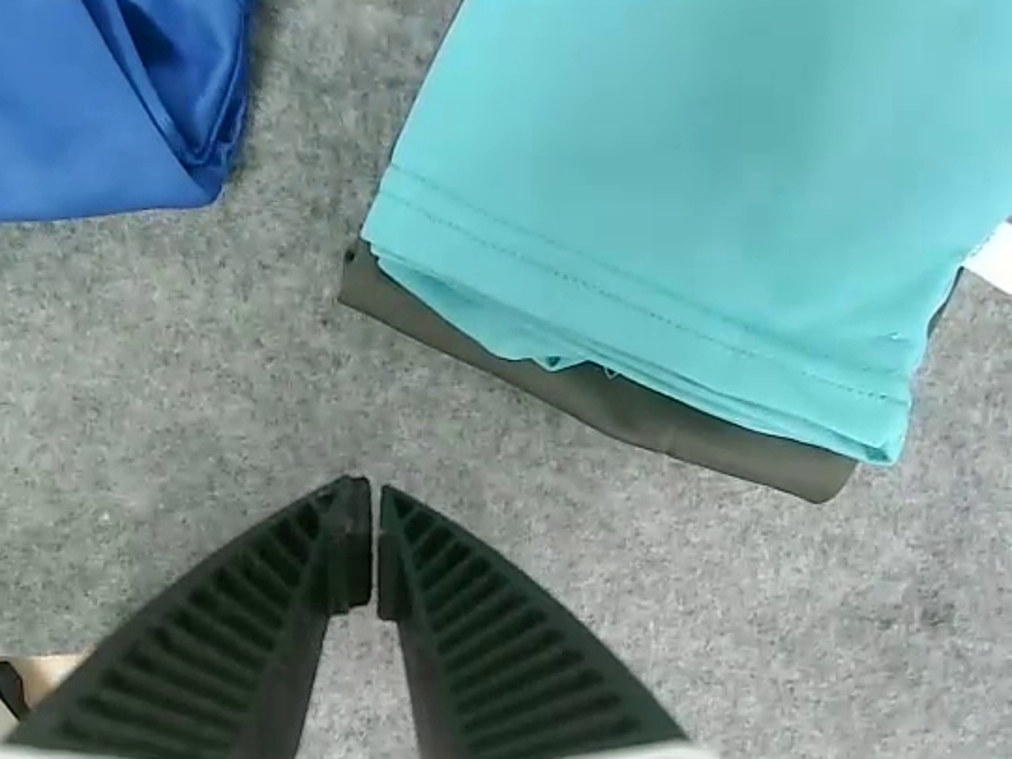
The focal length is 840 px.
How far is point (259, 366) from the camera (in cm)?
25.0
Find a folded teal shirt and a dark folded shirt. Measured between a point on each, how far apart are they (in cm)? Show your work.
Folded teal shirt: at (713, 162), depth ≈ 19.8 cm
Dark folded shirt: at (619, 407), depth ≈ 23.9 cm
Difference in the image plane ≈ 6.1 cm
Depth difference = 23.9 - 19.8 = 4.1 cm
Distance = √(difference in the image plane² + depth difference²) = √(6.1² + 4.1²) = 7.3 cm
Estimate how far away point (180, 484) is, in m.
0.254
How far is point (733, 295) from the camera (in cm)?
20.6
